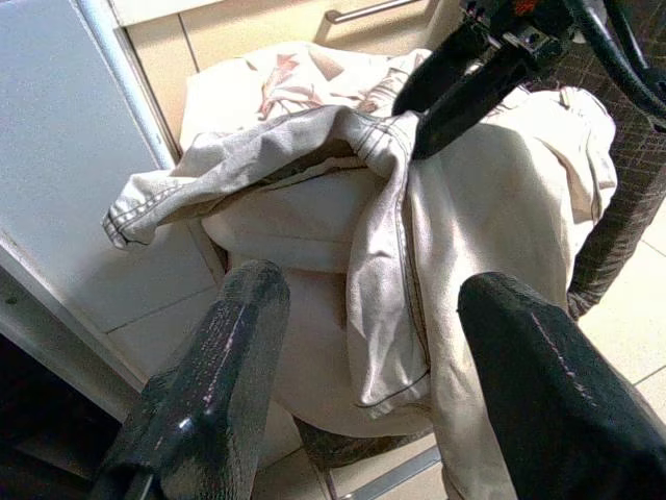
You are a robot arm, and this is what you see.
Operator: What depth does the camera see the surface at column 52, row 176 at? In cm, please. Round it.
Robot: About 30cm from the camera.
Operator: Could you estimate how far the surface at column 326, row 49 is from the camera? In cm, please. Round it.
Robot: Close to 53cm.
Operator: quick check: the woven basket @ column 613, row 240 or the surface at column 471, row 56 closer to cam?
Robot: It's the surface at column 471, row 56.
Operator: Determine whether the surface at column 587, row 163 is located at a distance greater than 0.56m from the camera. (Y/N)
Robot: N
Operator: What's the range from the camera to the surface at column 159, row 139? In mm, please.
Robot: Roughly 323mm from the viewpoint.
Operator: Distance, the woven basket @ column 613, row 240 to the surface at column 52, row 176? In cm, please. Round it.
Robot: Straight line: 56cm.
